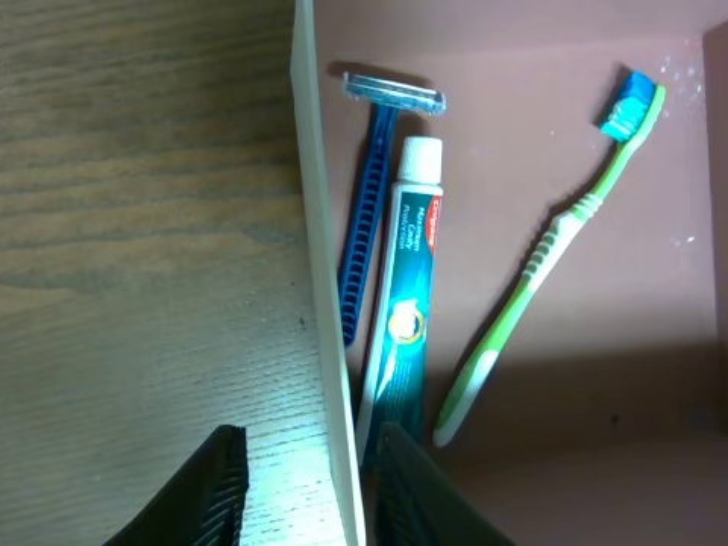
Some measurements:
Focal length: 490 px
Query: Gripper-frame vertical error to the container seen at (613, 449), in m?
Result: down: 0.102
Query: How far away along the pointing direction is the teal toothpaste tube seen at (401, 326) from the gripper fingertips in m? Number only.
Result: 0.105
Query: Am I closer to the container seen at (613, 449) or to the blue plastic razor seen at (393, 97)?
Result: blue plastic razor
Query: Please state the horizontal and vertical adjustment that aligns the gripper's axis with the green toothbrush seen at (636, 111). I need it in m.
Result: right: 0.150; up: 0.042
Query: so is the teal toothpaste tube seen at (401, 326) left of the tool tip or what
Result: nope
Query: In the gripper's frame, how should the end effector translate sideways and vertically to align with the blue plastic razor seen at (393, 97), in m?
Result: right: 0.041; up: 0.048
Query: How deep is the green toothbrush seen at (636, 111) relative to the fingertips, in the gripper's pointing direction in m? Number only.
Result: 0.155
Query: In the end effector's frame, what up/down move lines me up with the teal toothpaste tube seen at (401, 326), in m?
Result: down: 0.039
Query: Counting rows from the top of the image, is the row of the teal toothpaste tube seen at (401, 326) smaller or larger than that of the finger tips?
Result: smaller
